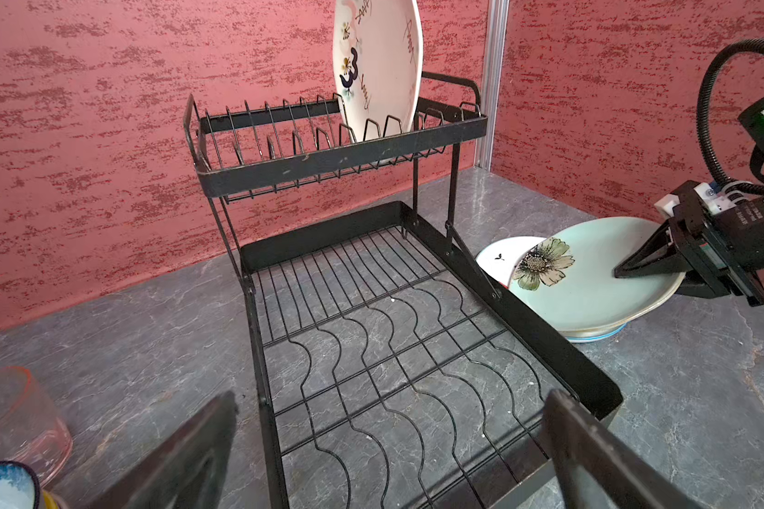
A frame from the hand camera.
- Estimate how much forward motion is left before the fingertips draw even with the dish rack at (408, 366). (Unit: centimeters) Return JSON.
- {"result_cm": 18.6}
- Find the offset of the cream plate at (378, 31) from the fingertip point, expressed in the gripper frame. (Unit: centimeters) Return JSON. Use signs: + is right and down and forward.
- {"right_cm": -0.6, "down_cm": -11.7, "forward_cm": 31.7}
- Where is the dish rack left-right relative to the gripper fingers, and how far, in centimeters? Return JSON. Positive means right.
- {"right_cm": 2.6}
